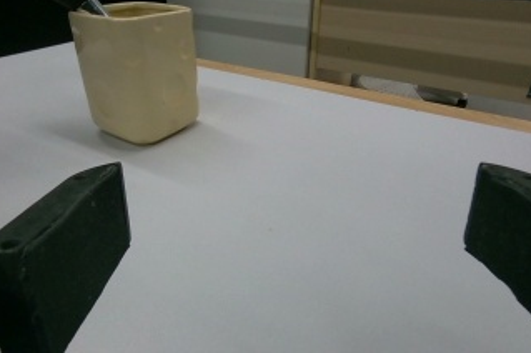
[INFO] estimated width of the cup at (137, 70): 9.7 cm.
[INFO] the cup at (137, 70) observed depth: 28.3 cm.
